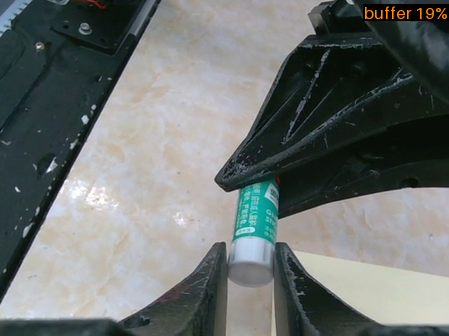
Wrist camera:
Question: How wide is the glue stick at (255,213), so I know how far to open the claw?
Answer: 0.018 meters

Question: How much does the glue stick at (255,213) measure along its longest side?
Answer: 0.046 meters

